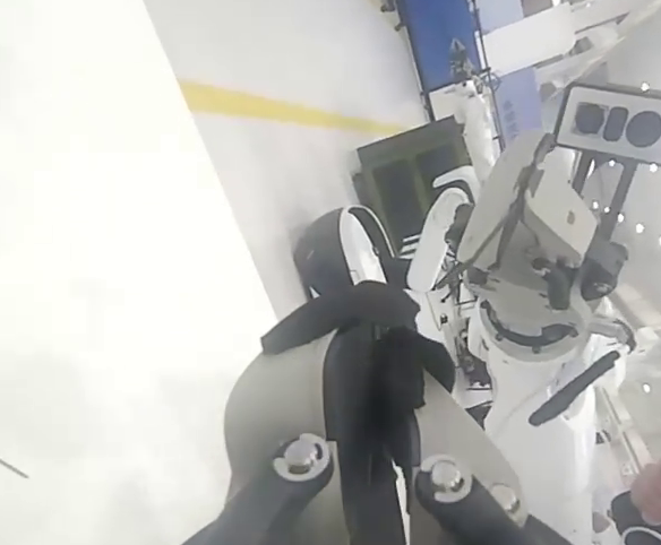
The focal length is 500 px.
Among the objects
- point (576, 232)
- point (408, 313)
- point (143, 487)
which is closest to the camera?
point (408, 313)

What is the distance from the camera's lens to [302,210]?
2.54 metres

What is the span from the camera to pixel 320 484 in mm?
86

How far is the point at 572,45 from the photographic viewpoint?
21.143ft

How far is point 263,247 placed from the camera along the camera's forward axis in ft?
6.92

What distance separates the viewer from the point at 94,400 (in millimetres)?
384

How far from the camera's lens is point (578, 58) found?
21.413 feet

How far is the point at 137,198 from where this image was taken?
504mm

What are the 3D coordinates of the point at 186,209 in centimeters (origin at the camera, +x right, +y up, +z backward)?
(-14.6, 5.8, -56.8)

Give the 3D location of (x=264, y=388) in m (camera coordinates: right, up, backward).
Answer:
(-0.015, -0.028, -0.118)

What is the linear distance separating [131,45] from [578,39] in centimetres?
730.0

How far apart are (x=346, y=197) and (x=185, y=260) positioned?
2.70m

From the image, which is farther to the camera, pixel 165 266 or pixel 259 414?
pixel 165 266

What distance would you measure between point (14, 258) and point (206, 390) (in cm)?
20.1

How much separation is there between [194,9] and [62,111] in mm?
1925

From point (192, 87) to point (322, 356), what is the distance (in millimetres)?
2036

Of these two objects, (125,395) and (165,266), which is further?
(165,266)

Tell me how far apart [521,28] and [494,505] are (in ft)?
23.48

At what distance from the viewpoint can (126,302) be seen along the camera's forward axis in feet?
1.47

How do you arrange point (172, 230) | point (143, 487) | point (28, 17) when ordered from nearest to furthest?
point (143, 487) < point (28, 17) < point (172, 230)

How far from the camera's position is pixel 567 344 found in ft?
1.03

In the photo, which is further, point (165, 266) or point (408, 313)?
point (165, 266)

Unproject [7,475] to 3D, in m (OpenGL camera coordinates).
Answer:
(-0.192, -0.126, -0.312)
